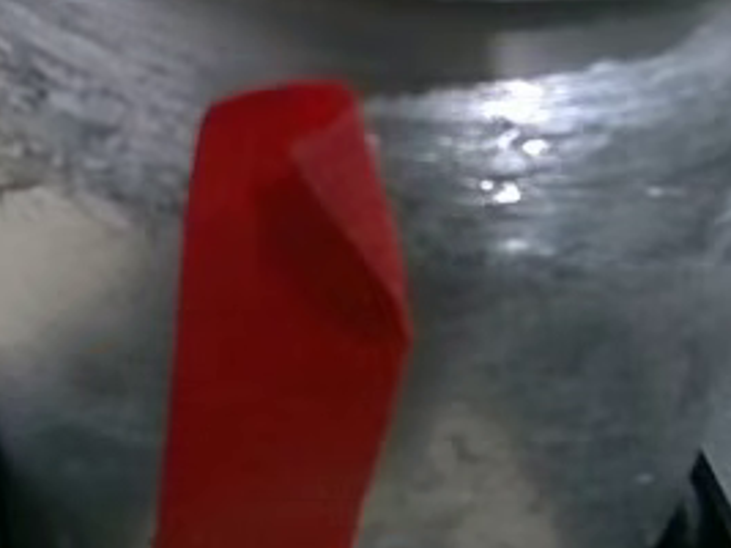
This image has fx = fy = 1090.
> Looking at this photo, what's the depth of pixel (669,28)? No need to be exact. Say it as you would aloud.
two inches
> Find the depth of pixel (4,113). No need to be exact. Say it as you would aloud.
two inches
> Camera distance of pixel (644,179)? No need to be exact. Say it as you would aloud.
two inches
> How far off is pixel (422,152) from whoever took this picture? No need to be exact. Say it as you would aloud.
two inches
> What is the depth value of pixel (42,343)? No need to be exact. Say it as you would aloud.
two inches
